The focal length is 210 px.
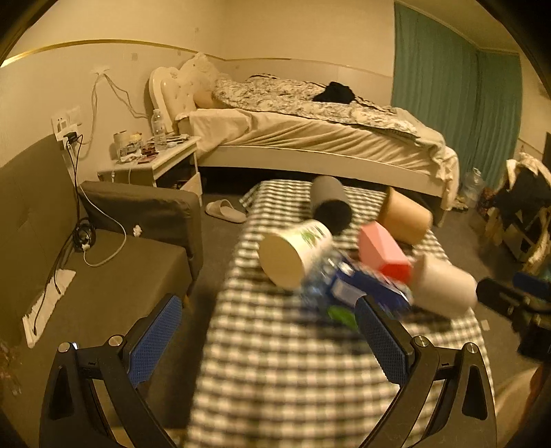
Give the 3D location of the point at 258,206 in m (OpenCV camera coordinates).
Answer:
(-0.018, -0.056, 0.402)

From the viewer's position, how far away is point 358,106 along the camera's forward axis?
1.406m

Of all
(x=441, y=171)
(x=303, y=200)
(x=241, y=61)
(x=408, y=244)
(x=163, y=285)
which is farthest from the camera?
(x=241, y=61)

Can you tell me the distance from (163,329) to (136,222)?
0.683m

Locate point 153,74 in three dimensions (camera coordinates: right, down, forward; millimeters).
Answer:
(-696, -981, 866)

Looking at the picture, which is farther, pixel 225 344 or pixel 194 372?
pixel 194 372

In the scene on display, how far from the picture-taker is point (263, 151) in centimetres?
116.9

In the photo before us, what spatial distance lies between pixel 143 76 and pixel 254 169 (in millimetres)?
1098

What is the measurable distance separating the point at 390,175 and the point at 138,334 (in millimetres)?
1394

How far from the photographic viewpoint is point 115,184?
644 millimetres

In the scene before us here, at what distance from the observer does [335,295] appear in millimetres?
192

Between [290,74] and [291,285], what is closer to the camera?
[291,285]

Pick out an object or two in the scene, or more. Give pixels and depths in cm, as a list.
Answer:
- dark sofa (103, 276): 48.8 cm
- dark grey cup (331, 207): 31.4 cm
- pale cup (444, 284): 18.5 cm
- slipper (226, 210): 126.7 cm
- blue-labelled bottle (351, 289): 18.7 cm
- pink box (382, 252): 23.2 cm

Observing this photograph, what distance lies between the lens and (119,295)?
44.9 centimetres

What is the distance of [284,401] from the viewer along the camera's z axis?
0.153 meters

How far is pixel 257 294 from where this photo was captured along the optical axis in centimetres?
25.2

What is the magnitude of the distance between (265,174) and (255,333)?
1503 millimetres

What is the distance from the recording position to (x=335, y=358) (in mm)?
188
